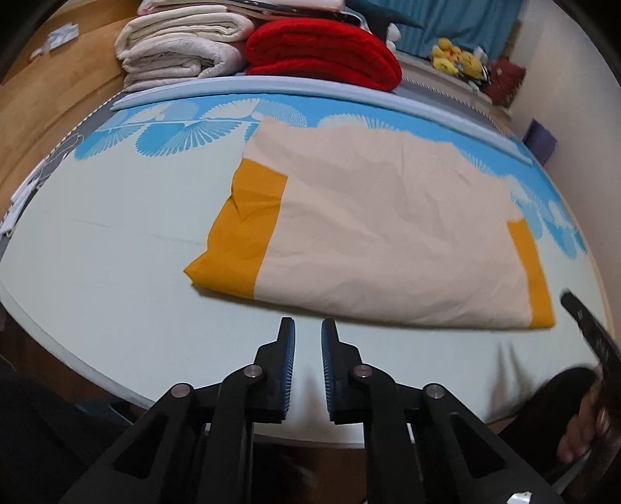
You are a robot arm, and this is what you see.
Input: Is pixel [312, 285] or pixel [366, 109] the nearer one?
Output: Pixel [312, 285]
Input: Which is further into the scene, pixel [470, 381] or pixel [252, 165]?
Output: Pixel [252, 165]
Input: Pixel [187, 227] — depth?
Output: Approx. 0.293 meters
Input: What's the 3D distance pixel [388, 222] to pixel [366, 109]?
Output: Approx. 0.533 meters
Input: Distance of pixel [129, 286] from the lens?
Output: Approx. 0.237 meters
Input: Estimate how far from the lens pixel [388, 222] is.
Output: Approx. 0.248 meters
